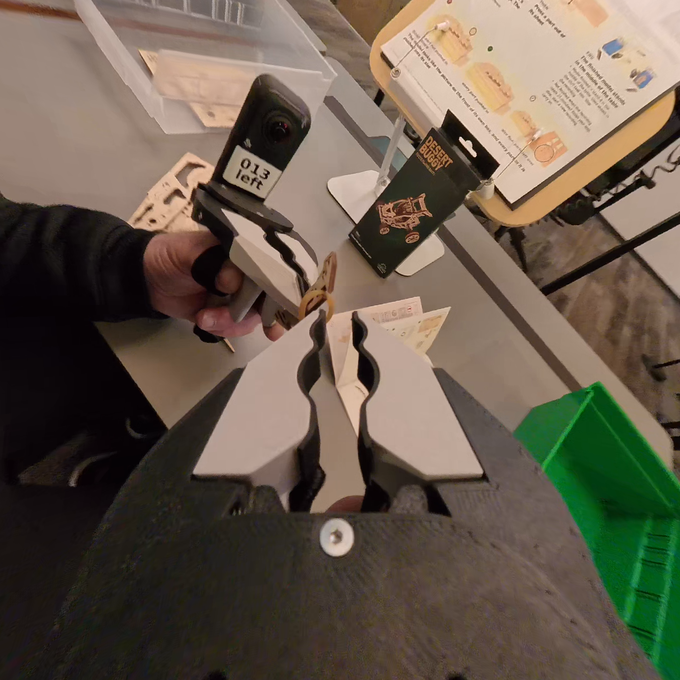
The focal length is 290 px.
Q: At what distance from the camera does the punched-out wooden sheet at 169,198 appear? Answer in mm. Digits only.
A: 363
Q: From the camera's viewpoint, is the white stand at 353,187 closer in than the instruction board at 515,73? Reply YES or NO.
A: NO
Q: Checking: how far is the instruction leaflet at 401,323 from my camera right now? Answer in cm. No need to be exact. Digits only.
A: 34
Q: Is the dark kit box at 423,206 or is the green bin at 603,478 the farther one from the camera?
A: green bin
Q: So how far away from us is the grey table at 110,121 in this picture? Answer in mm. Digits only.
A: 373
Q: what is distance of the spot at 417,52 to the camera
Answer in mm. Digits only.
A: 385
